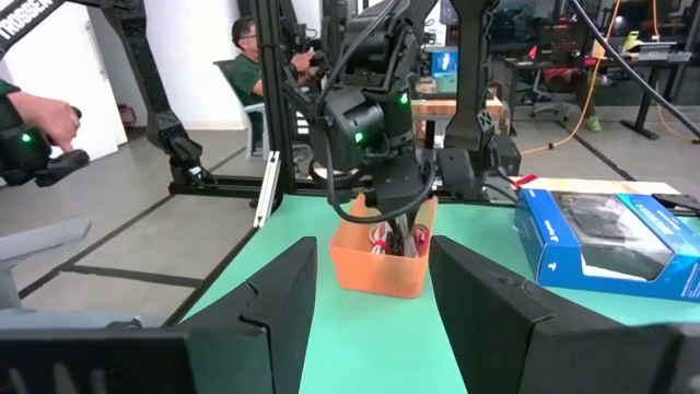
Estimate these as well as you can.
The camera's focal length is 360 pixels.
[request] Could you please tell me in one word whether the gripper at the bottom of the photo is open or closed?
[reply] Open
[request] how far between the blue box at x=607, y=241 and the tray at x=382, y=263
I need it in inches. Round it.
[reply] About 11 in
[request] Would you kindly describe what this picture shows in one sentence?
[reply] A robot workspace with a green tabletop is shown, where a black robot arm reaches into an orange container beside a blue box, with people and desks in the background.
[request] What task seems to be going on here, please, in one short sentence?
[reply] A robot arm seems to be handling items in a small orange container.
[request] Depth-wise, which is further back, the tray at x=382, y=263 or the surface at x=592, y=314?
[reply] The tray at x=382, y=263
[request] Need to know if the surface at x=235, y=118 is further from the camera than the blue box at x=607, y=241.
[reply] Yes
